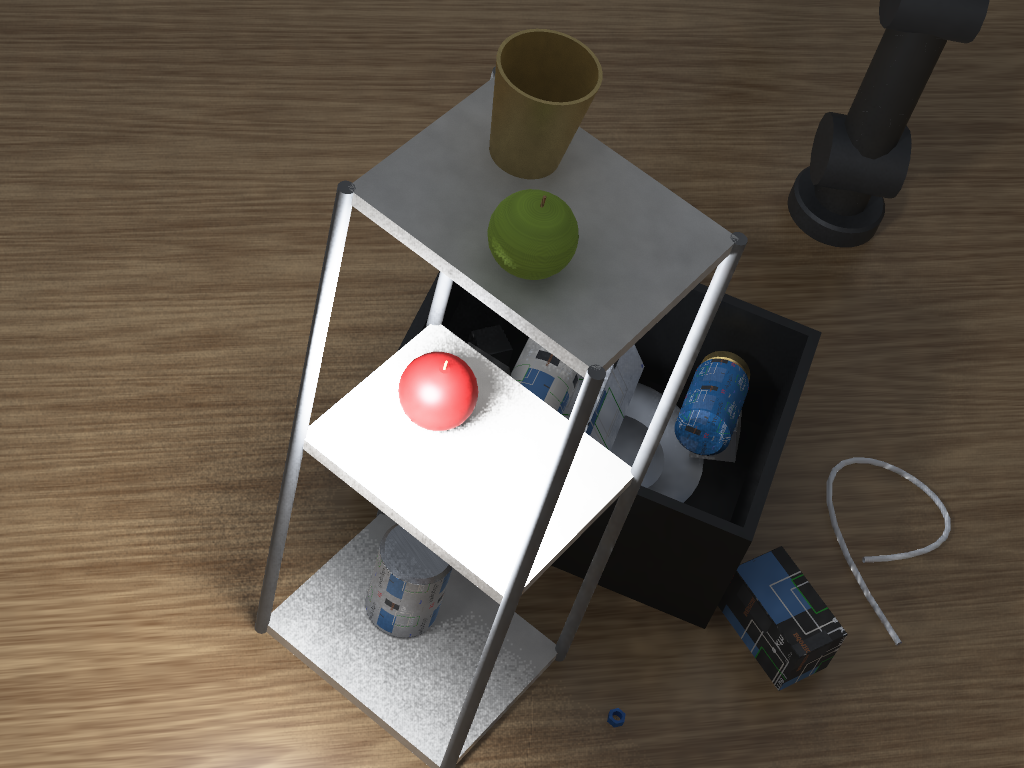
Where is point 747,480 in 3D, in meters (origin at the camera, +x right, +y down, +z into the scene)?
(0.257, 0.105, 2.154)

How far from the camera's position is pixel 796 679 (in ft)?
6.716

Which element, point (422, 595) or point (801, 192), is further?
point (801, 192)

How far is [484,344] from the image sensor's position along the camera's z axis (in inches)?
86.54

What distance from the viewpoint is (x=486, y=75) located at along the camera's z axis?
2.522m

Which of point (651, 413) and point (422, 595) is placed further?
point (651, 413)

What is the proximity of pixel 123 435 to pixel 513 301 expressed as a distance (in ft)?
2.528

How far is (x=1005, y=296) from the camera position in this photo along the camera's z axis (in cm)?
246.5

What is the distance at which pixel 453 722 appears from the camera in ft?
6.340

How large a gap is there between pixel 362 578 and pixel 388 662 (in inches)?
3.90

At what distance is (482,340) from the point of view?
86.65 inches

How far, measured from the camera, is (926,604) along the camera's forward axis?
2.151 meters

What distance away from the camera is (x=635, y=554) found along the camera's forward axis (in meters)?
2.021

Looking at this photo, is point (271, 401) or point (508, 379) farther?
point (271, 401)

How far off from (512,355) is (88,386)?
0.474m

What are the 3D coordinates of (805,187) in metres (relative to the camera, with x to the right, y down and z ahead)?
(0.366, -0.245, 2.462)

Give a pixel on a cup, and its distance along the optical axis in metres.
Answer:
(533, 122), 1.454 metres

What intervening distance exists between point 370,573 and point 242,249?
0.457 metres
